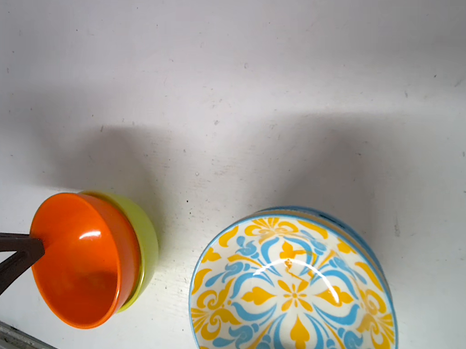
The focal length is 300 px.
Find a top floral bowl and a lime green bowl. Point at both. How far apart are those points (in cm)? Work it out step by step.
Top floral bowl: pixel (290, 295), depth: about 21.9 cm
Lime green bowl: pixel (142, 226), depth: about 27.8 cm
Offset in the image plane: about 12.7 cm
Depth offset = 27.8 - 21.9 = 5.9 cm
Distance = sqrt(offset in the image plane^2 + depth offset^2) = sqrt(12.7^2 + 5.9^2) = 14.0 cm
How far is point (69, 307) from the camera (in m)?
0.281
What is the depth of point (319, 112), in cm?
23.9
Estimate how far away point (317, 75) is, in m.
0.235
